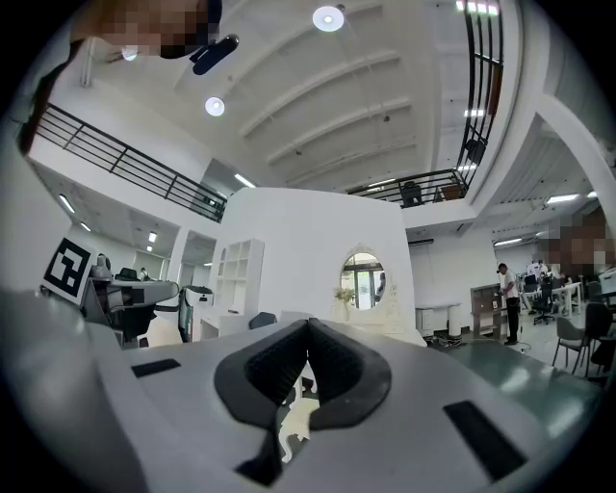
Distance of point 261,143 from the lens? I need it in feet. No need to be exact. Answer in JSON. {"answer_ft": 15}
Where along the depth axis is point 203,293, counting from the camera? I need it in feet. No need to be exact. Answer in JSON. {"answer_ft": 8}
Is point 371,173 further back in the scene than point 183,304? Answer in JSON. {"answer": true}
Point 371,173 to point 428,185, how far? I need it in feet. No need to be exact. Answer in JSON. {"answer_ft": 10}
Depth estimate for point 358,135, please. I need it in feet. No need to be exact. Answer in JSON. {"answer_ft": 13}
